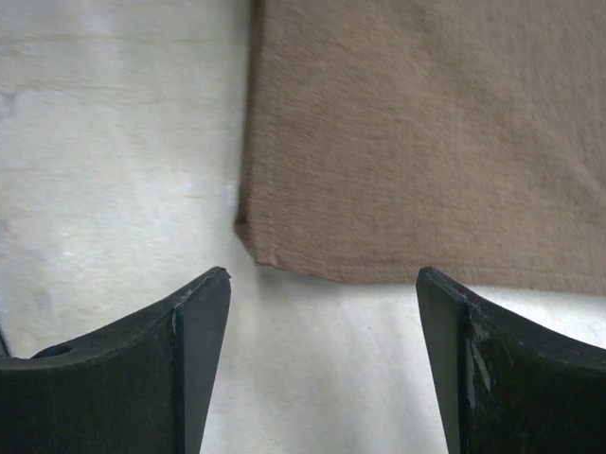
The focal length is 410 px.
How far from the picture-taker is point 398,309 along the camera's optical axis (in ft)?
0.649

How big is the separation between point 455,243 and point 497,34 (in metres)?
0.125

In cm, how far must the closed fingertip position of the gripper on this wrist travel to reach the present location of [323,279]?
4.6

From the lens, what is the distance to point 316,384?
188 mm

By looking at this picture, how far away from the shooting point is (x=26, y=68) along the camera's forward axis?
7.42 inches

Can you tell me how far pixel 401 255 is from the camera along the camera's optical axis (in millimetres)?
197

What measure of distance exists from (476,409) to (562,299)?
0.157 metres

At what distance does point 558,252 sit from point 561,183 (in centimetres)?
3.8

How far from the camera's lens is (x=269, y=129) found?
19.8cm

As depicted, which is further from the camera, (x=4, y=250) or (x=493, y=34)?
(x=493, y=34)

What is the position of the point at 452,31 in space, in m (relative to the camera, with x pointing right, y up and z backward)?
(0.082, 0.107, -0.220)

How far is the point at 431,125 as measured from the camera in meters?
0.207

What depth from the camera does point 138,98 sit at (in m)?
0.194

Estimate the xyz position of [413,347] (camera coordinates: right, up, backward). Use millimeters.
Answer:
(54, -59, -196)

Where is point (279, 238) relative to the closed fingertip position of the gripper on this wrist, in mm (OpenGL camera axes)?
(-18, 12, -40)

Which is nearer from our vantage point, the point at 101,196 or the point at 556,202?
the point at 101,196

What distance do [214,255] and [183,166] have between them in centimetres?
4.3

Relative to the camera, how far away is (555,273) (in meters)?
0.209

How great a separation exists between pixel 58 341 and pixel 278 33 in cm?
17.3

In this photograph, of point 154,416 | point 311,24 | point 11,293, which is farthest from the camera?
point 311,24

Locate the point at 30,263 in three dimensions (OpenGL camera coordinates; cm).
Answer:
(-11.4, -1.5, -17.9)

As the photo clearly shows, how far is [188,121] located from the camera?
0.641ft

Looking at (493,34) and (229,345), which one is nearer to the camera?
(229,345)

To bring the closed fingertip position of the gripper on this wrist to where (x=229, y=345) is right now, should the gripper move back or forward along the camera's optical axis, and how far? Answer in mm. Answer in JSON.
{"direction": "forward", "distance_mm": 36}

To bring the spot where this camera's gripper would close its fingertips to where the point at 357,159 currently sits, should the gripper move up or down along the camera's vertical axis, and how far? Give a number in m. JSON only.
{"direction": "up", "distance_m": 0.051}

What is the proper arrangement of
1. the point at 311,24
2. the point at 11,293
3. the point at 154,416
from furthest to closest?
the point at 311,24
the point at 11,293
the point at 154,416

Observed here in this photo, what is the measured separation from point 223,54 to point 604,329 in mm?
247
